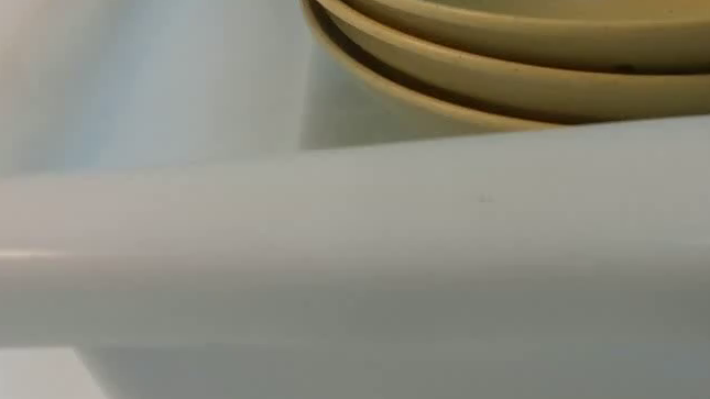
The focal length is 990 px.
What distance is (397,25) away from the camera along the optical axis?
0.858ft

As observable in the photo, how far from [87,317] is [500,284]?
2.30 inches

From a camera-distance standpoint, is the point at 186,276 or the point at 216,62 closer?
the point at 186,276

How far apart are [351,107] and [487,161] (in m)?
0.23

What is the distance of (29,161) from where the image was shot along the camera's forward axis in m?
0.17

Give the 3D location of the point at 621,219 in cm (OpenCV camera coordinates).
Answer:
(3.5, 0.3, 12.7)

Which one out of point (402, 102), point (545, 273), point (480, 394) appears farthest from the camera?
point (402, 102)

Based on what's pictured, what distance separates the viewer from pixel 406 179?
0.457 ft

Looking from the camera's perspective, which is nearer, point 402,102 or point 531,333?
point 531,333

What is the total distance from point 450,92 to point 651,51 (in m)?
0.06

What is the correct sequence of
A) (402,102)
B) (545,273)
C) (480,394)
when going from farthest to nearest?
(402,102) > (480,394) > (545,273)

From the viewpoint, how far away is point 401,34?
10.28 inches

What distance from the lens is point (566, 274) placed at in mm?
125

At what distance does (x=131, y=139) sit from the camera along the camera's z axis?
21.7 cm

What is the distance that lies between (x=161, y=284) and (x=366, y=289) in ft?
0.09

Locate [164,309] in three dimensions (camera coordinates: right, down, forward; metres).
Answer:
(-0.026, 0.015, 0.140)

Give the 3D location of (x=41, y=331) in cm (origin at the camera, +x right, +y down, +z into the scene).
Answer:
(-4.4, 1.9, 14.6)

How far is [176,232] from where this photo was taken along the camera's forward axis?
139 mm

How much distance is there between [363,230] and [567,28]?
4.60 inches

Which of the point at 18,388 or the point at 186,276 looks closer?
the point at 186,276

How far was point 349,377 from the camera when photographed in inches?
6.88

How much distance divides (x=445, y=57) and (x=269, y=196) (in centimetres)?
12.1

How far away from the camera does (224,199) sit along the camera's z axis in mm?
142
